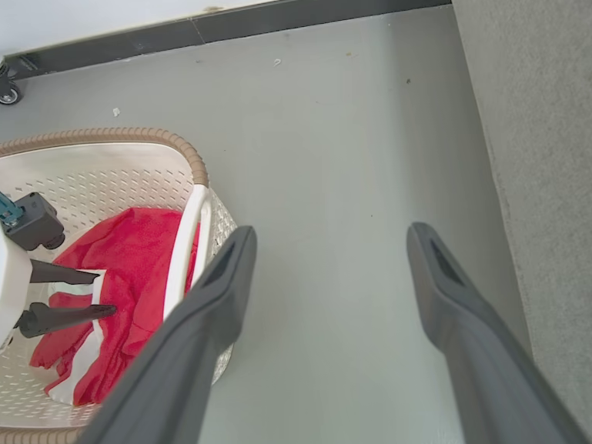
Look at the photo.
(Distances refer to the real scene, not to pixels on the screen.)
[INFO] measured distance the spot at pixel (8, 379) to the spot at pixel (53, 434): 7.2 inches
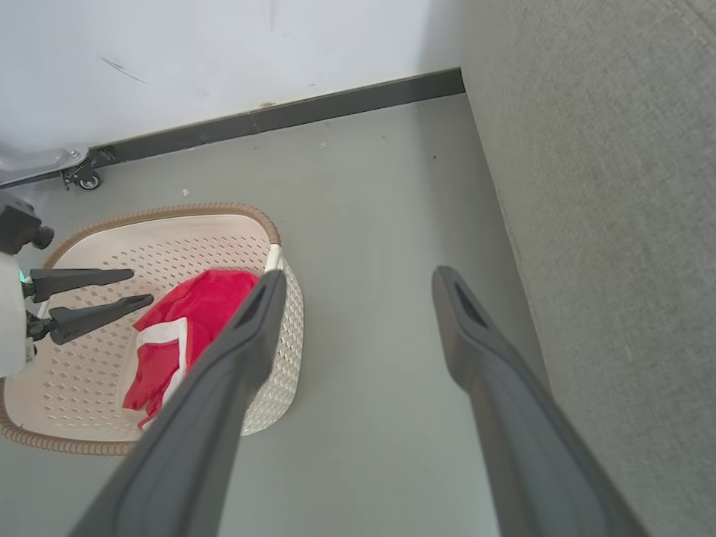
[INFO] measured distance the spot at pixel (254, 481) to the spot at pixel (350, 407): 5.1 inches
